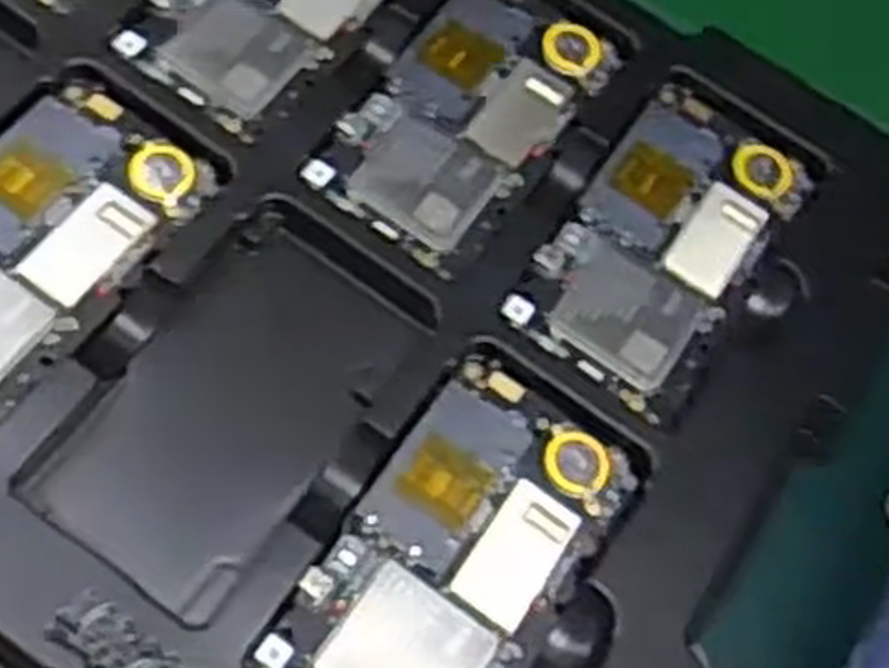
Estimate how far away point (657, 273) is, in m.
0.464
